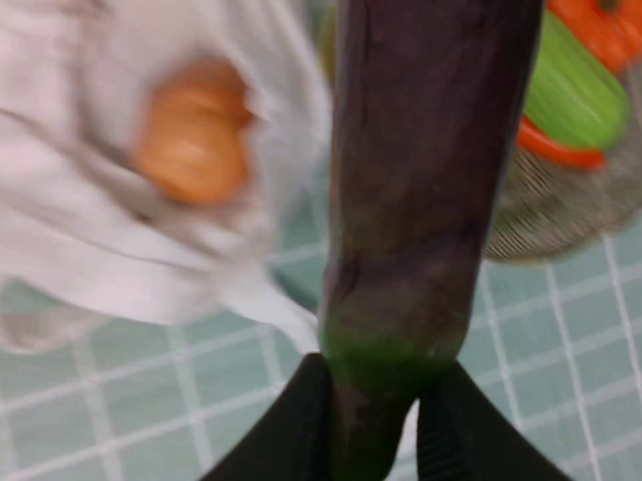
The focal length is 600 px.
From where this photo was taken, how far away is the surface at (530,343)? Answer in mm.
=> around 381 millimetres
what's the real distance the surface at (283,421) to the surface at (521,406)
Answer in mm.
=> around 331 millimetres
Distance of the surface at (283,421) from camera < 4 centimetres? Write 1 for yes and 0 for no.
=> 0
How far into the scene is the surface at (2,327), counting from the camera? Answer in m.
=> around 0.322 metres
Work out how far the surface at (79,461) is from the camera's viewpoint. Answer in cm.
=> around 32.9 centimetres
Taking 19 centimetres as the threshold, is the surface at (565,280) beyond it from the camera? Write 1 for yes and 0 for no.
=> 1
